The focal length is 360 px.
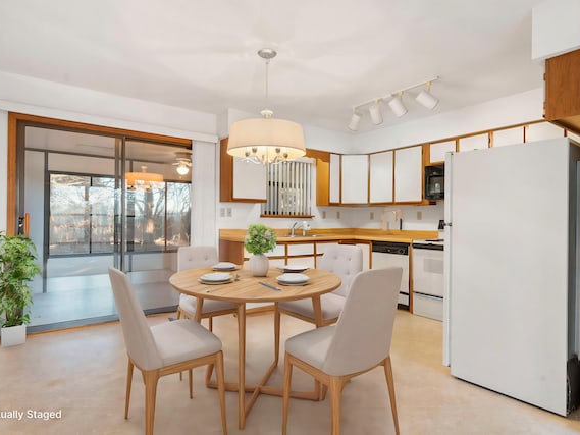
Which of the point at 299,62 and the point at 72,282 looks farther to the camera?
the point at 72,282

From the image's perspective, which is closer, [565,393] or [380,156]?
[565,393]

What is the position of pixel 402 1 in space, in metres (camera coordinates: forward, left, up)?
(2.18, -0.69, 1.33)

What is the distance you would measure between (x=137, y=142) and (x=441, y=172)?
3603 millimetres

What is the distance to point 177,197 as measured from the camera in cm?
440

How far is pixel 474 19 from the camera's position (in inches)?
93.1

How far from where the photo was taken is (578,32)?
2095 mm

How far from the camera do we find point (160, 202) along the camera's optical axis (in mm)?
4282

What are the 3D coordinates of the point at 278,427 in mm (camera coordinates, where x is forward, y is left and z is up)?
(1963, 62, -1160)

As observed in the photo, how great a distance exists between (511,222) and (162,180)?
3616 mm

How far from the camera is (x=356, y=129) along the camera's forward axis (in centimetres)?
427

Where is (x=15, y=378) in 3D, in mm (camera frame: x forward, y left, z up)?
(2533, 1936, -1138)

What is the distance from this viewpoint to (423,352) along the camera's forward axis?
3.04 m

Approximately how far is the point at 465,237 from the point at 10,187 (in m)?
3.99

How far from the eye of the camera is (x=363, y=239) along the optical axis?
4741 millimetres

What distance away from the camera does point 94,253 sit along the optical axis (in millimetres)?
3891

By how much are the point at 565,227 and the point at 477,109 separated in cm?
238

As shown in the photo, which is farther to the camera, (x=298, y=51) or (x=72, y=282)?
(x=72, y=282)

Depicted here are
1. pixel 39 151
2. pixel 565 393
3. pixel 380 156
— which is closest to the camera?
pixel 565 393

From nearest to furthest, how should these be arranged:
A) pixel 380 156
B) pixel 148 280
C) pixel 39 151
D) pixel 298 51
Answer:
pixel 298 51 → pixel 39 151 → pixel 148 280 → pixel 380 156

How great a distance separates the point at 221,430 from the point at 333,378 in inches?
29.3

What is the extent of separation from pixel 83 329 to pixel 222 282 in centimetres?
233

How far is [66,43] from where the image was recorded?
2769mm
